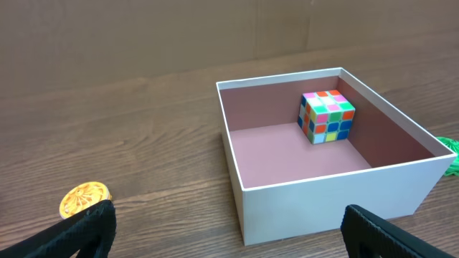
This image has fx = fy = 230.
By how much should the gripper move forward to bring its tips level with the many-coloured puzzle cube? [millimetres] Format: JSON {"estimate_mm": 225}
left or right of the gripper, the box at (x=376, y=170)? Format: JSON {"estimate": "right"}
